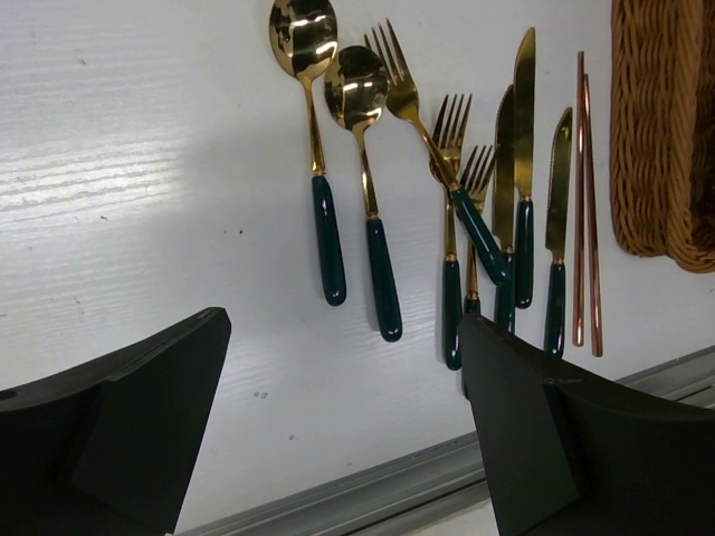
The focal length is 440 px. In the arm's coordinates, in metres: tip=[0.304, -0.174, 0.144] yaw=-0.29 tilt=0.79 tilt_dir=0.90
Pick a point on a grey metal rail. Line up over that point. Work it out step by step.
Grey metal rail: at (369, 491)
Where the gripper would land: (275, 265)
Offset right in the image ≈ 0.067 m
Offset up in the image ≈ -0.178 m
Image right, in the arm's axes = (cos(yaw), sin(yaw)) = (cos(-0.29), sin(-0.29)) = (0.958, -0.286)
Image up, in the arm's axes = (-sin(yaw), cos(yaw)) = (0.286, 0.958)
Move = offset right · image right + offset up · image up = 0.067 · (0.958, -0.286) + (-0.178) · (0.286, 0.958) = (0.013, -0.190) m
Goal = tip + move = (0.304, -0.174) + (0.013, -0.190) = (0.317, -0.364) m
Distance to move = √(0.013² + (-0.190)²) = 0.190 m
Already lined up (within 0.02 m)? 0.190 ≥ 0.02, so no
